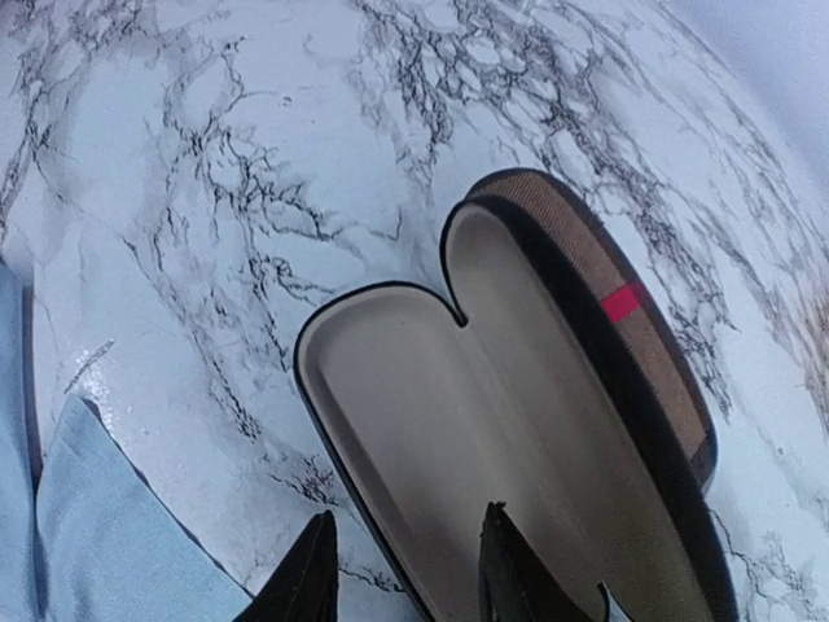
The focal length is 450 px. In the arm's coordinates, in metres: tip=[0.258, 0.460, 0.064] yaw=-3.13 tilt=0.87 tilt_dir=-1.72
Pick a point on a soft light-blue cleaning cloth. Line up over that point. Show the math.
Soft light-blue cleaning cloth: pixel (93, 550)
Spot straight below the gripper: (382, 522)
Error right in the image ≈ -0.103 m
Error up in the image ≈ -0.022 m
Image right, in the arm's axes = (cos(yaw), sin(yaw)) = (cos(-3.13), sin(-3.13)) = (-1.000, -0.012)
Image up, in the arm's axes = (-sin(yaw), cos(yaw)) = (0.012, -1.000)
Move = error right × image right + error up × image up = -0.103 × (-1.000, -0.012) + (-0.022) × (0.012, -1.000) = (0.103, 0.023) m
Goal = tip + move = (0.258, 0.460) + (0.103, 0.023) = (0.361, 0.483) m
Distance to move = √(0.103² + 0.023²) = 0.106 m
Lined up before moving (within 0.02 m)? 0.106 ≥ 0.02, so no
